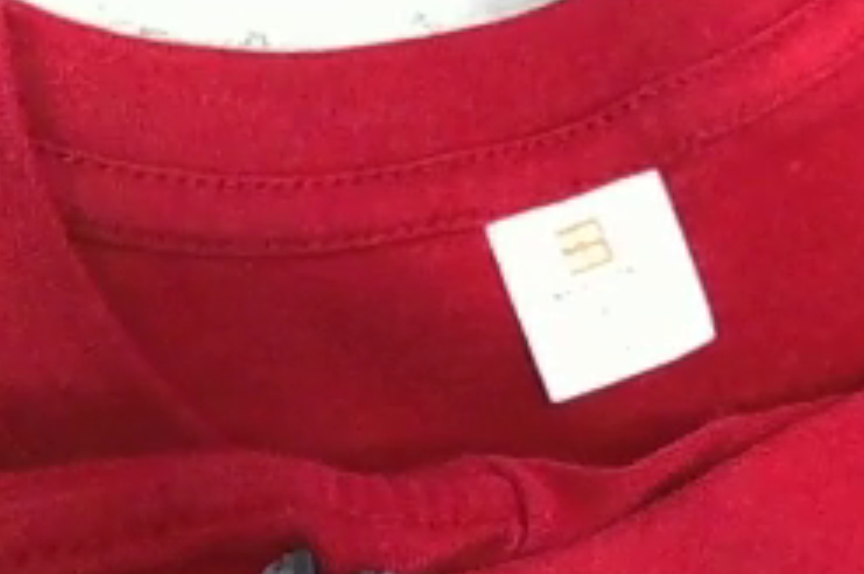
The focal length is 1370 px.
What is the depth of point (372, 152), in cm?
16.9
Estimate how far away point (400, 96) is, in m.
0.17
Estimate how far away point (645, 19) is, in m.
0.18
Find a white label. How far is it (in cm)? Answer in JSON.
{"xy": [596, 306], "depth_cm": 17.6}
